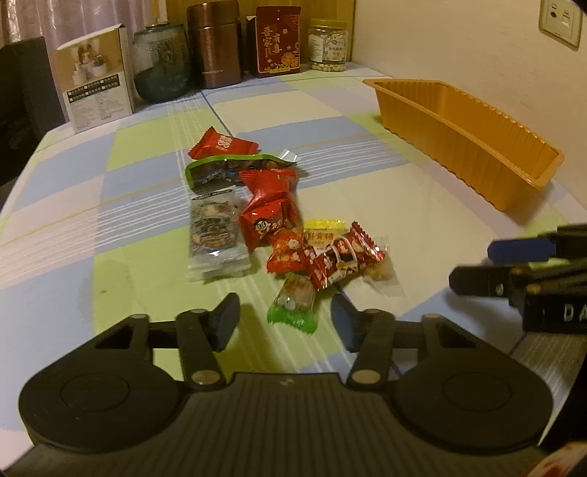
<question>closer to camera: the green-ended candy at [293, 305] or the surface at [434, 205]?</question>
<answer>Closer: the green-ended candy at [293, 305]</answer>
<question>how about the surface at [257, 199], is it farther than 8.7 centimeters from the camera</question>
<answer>Yes</answer>
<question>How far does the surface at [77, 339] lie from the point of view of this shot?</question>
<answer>It's 14.5 centimeters away.</answer>
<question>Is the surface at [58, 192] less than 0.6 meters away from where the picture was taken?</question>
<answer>Yes</answer>
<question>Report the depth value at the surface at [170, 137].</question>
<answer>About 35.1 centimeters from the camera.</answer>
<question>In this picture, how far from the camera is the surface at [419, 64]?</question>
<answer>Roughly 49.4 centimeters.</answer>
